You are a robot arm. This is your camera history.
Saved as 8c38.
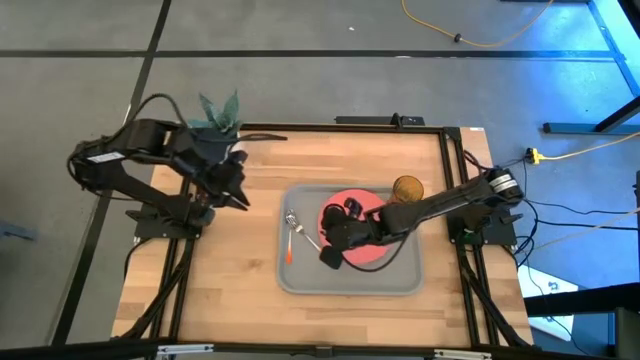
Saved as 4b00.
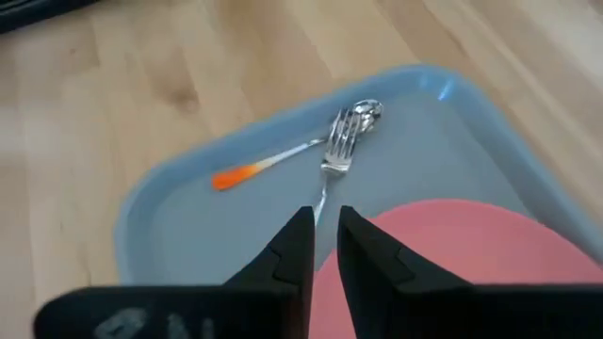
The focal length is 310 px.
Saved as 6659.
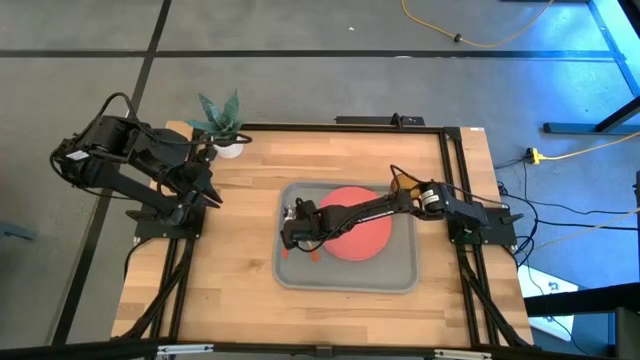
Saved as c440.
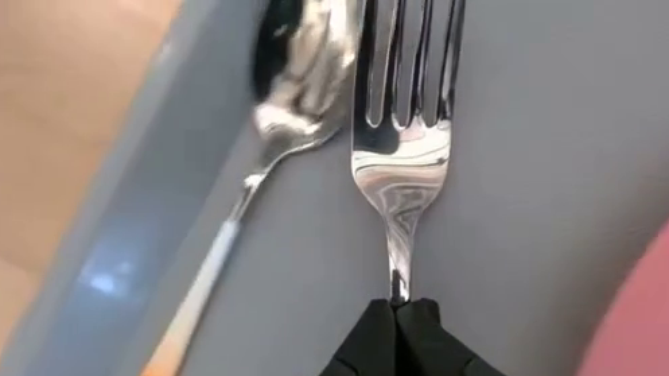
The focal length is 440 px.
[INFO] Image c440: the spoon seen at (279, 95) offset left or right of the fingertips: 3.2 cm left
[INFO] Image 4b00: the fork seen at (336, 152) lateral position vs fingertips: 2.3 cm right
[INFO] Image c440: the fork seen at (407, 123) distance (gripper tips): 5.1 cm
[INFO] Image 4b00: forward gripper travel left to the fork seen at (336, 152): 18.4 cm
